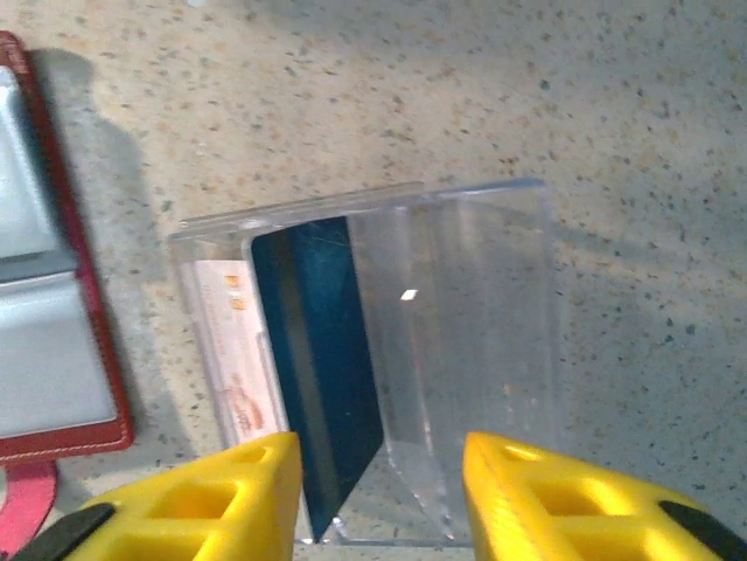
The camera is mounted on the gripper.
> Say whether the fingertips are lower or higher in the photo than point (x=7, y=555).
higher
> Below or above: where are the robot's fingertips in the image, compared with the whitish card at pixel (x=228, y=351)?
below
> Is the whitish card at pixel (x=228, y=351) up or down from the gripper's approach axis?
down
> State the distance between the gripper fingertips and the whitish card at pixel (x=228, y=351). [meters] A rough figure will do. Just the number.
0.09
